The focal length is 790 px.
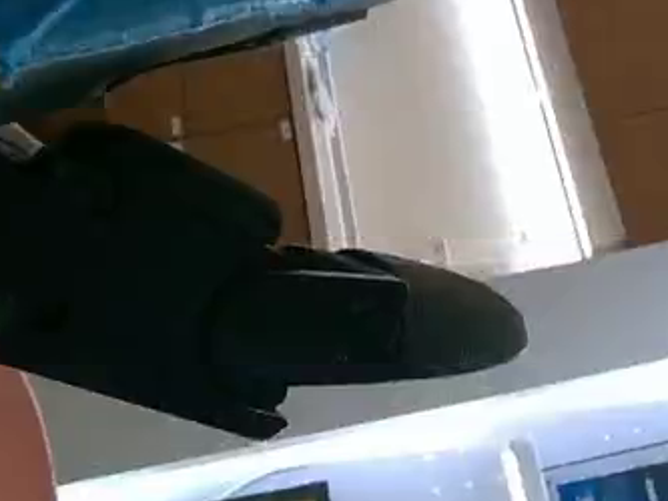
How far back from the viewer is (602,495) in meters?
1.06

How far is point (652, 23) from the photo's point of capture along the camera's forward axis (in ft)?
5.99

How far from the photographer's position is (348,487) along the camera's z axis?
1.14m

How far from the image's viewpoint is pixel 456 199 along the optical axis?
1950mm

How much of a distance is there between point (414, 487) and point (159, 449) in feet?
1.20

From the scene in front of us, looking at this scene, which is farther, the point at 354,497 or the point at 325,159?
the point at 325,159

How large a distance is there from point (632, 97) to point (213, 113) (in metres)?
1.00

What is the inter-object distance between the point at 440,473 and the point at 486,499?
7.4 centimetres

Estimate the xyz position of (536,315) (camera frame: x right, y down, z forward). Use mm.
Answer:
(259, 83, 991)

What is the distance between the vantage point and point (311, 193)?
1.81 meters

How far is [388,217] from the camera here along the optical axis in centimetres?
196.1

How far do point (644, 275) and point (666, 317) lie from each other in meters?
0.06

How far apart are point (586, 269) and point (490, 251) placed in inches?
35.16

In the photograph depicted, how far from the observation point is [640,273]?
0.98 m

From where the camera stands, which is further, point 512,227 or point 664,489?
point 512,227

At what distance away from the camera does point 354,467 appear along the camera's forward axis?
1.15 m

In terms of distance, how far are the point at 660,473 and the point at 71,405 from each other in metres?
0.77

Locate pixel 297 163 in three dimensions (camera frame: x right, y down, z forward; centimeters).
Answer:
(-8.0, -20.4, 183.9)

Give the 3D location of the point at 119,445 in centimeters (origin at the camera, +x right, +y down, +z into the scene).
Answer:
(-25.4, 23.2, 100.2)

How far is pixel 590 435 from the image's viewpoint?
108.2cm
